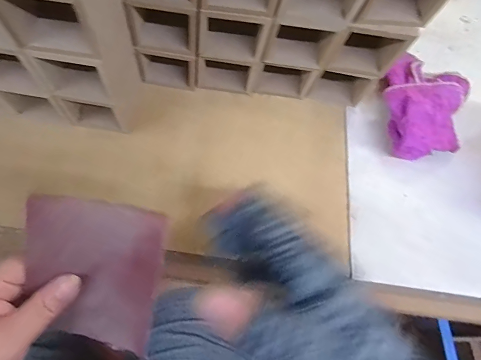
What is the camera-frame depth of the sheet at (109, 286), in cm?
23.2
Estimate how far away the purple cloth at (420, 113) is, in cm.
36.7
